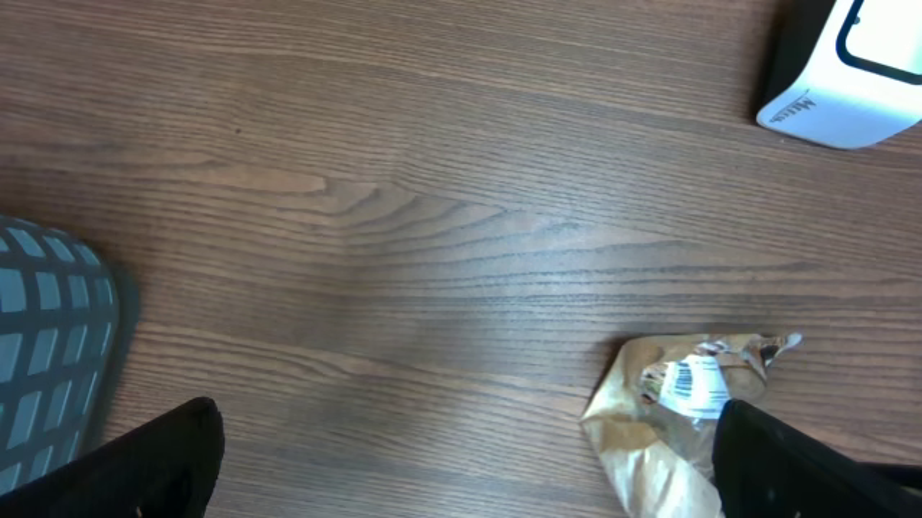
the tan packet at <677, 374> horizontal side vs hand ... right
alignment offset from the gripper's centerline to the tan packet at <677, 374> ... right: 5 in, down: 5 in
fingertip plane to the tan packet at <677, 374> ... 7 in
